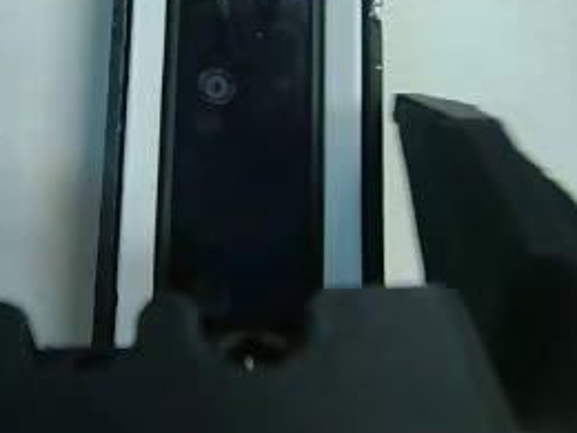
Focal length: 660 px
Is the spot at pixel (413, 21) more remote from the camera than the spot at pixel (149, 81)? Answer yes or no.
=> yes
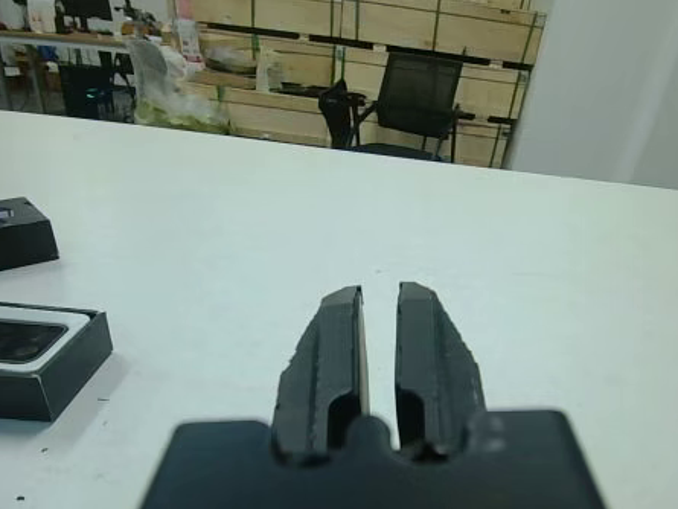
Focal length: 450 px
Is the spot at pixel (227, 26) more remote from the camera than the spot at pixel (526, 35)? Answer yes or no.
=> yes
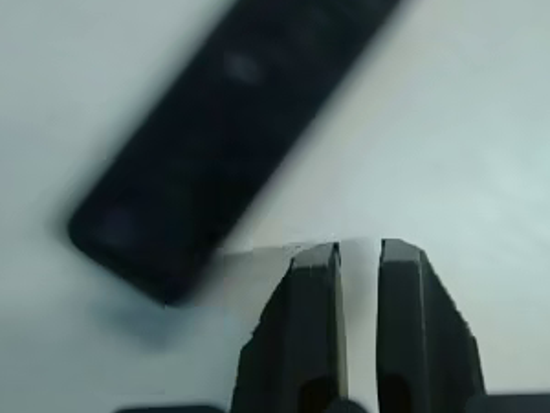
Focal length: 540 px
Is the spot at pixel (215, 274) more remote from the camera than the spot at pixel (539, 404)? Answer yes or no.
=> yes
